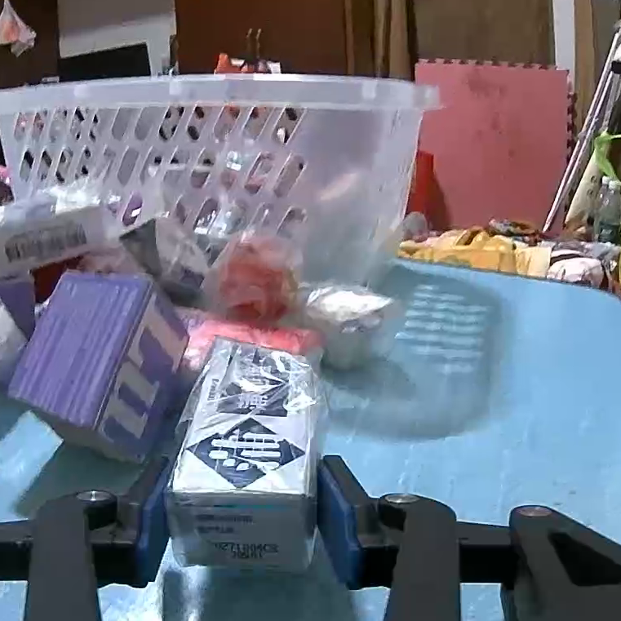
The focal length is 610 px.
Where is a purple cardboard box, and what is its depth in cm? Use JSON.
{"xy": [96, 371], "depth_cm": 18.7}
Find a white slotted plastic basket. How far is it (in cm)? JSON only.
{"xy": [304, 157], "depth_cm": 28.9}
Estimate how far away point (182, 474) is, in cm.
12.0
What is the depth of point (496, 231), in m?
1.632
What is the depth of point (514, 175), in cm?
252.0
